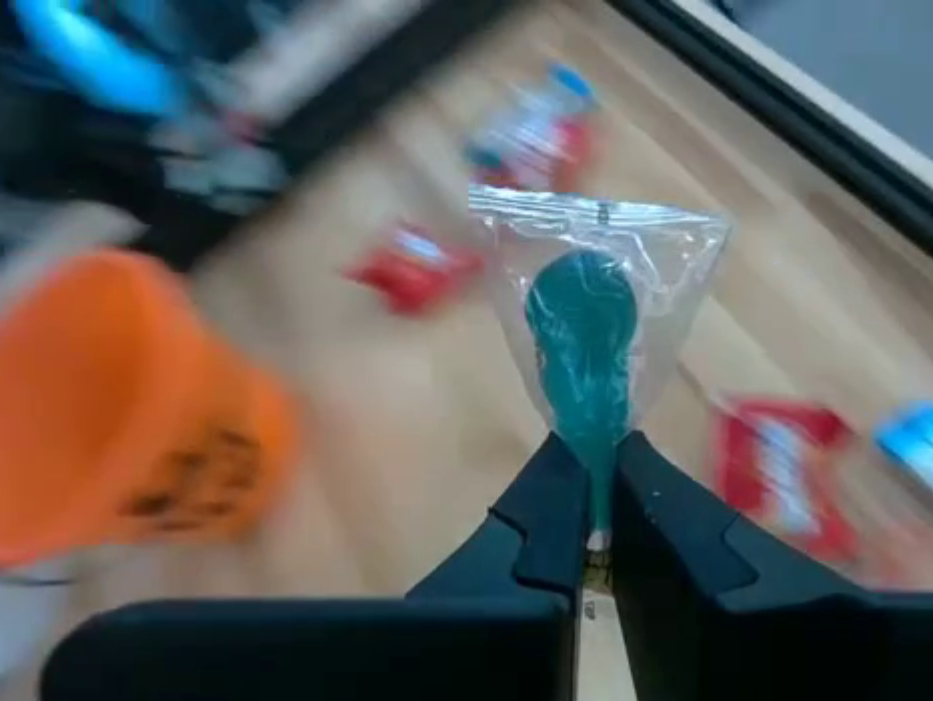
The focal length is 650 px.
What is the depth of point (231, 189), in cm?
51.1
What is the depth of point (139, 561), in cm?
44.1
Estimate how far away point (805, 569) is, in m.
0.063
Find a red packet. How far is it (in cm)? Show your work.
Position in the image: (781, 437)
Edges: (717, 481), (831, 481)
Size in the image = 831 - 717 = 114 px
Actual size ≈ 5.2 cm
Distance = focal length × actual size / size in the image = 650 × 5.2 / 114 = 29.6 cm
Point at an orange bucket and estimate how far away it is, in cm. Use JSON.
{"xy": [119, 471], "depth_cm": 29.1}
